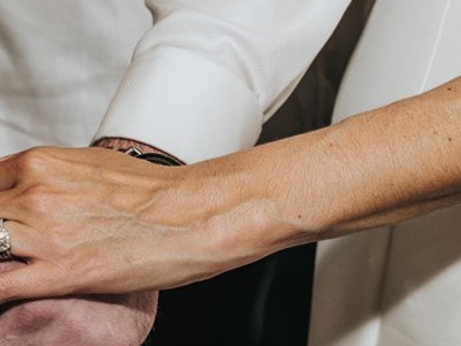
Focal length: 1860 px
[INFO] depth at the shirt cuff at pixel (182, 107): 108.9 centimetres
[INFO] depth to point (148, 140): 108.7 centimetres
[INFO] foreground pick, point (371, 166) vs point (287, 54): point (371, 166)
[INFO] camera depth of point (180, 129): 108.7 centimetres
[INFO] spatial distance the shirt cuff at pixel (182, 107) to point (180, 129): 1.3 centimetres
